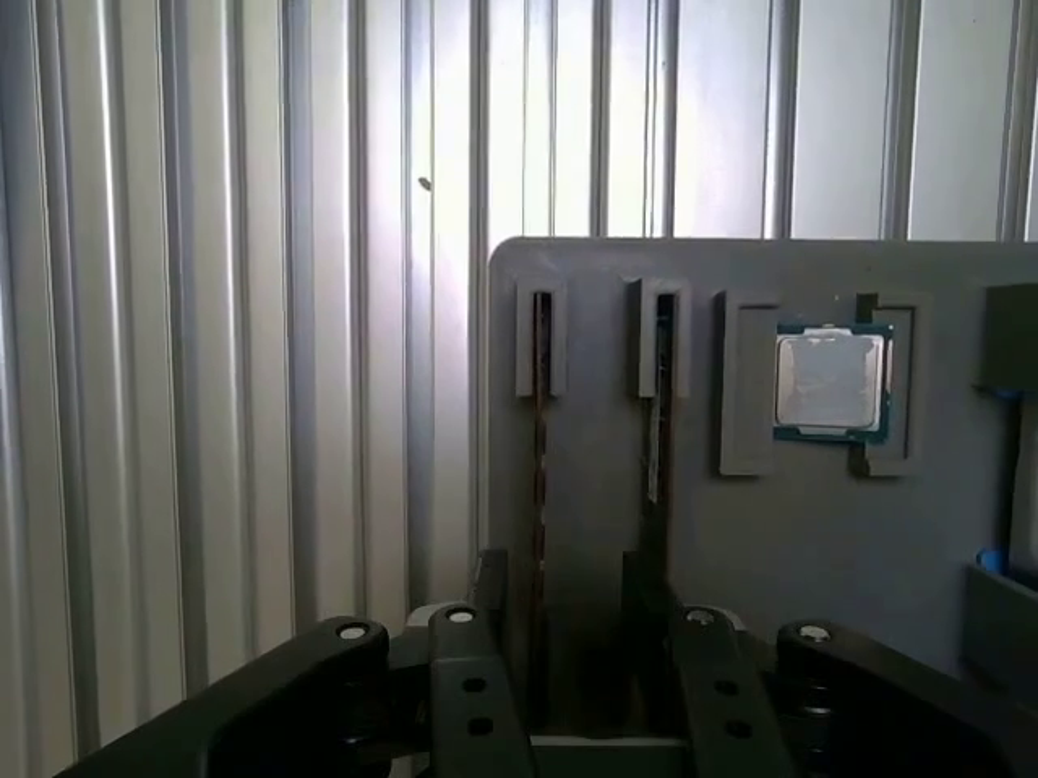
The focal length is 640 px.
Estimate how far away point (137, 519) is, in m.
0.220
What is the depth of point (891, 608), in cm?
21.4
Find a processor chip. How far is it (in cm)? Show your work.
Position in the image: (831, 368)
Edge pixels: (831, 441), (834, 326)
Size in pixels = √((834 − 831)² + (441 − 326)²) = 115 px
Real size ≈ 3.6 cm
Distance from the camera = focal length × real size / size in pixels = 640 × 3.6 / 115 = 20.0 cm
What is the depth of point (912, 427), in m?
0.199
